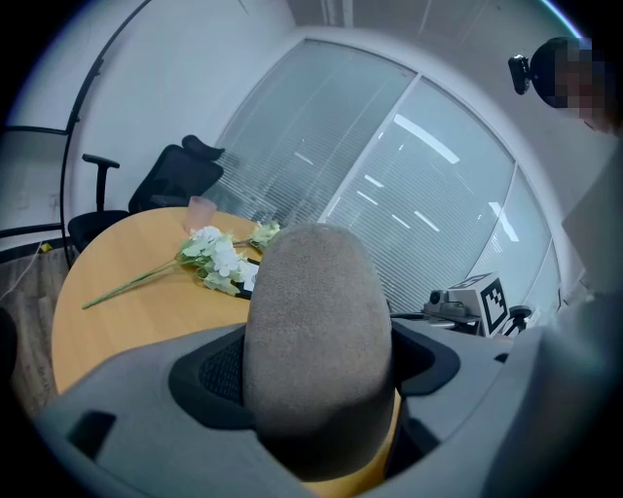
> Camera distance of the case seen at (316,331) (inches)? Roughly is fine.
~3 in
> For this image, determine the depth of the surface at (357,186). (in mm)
~804 mm
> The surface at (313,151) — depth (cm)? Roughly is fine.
~83 cm
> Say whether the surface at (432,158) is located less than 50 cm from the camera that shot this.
no
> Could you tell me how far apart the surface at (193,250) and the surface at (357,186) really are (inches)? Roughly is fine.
~33 in
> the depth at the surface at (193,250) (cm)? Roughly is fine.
~23 cm
